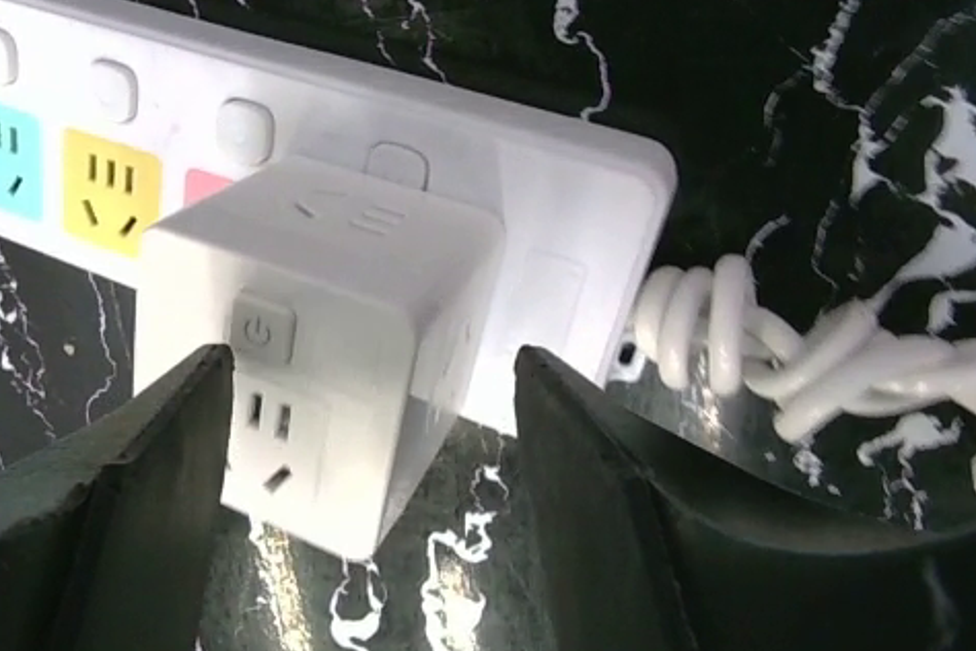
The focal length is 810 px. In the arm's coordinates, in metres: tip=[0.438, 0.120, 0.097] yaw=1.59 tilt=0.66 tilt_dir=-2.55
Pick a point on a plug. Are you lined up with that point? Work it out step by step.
Plug: at (346, 281)
Where the gripper would land if lowered vertically: (371, 363)
Gap right in the image: about -0.004 m
Gap up in the image: about 0.016 m
Image right, in the arm's axes = (cos(yaw), sin(yaw)) = (cos(1.59), sin(1.59)) = (-0.019, 1.000)
Image up, in the arm's axes = (-sin(yaw), cos(yaw)) = (-1.000, -0.019)
Move = gap right * image right + gap up * image up = -0.004 * (-0.019, 1.000) + 0.016 * (-1.000, -0.019) = (-0.016, -0.004) m
Target = tip + move = (0.438, 0.120) + (-0.016, -0.004) = (0.422, 0.116) m
Distance to move = sqrt((-0.016)^2 + (-0.004)^2) = 0.016 m
Lined up (within 0.02 m)? 0.016 < 0.02, so yes
